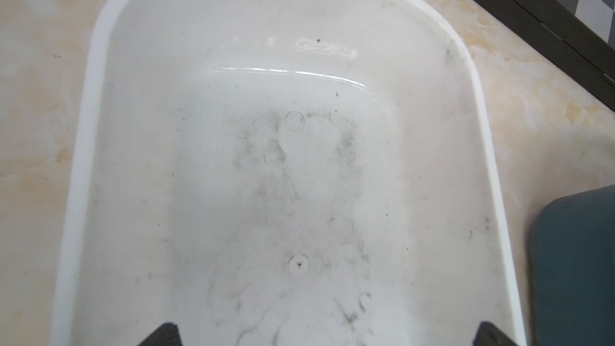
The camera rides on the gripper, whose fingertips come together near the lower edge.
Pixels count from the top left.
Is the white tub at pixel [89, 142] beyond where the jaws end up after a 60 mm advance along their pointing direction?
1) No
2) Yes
1
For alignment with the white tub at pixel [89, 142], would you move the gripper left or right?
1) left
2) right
1
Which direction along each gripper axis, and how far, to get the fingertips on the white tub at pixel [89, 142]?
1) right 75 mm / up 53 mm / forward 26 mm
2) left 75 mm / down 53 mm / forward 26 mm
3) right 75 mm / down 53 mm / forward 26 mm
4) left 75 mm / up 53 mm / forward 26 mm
4
